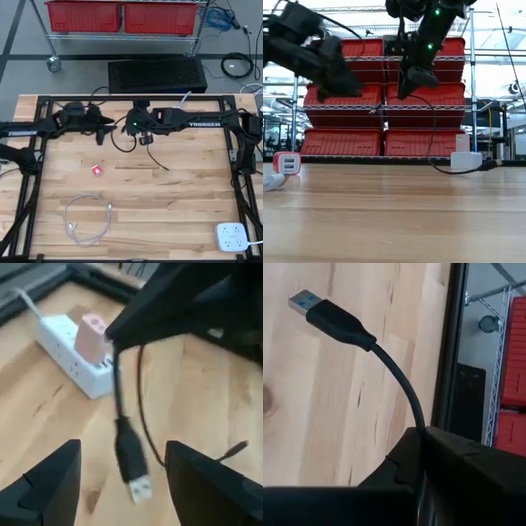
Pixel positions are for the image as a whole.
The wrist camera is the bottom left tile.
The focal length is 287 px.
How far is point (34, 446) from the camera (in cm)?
29.8
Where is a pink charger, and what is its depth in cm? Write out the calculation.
Pixel: (82, 348)
Edges: (90, 313), (90, 362)
Span in pixels = 362 - 313 = 49 px
True span: about 5.8 cm
Distance = focal length * true span / span in pixels = 287 * 5.8 / 49 = 34.0 cm
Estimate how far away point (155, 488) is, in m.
0.303
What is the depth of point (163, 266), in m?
0.159
